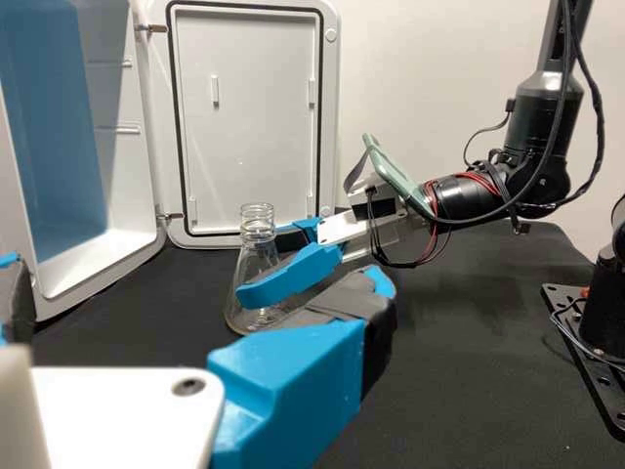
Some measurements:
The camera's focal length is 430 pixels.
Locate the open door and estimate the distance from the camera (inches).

(249, 117), 24.7 inches

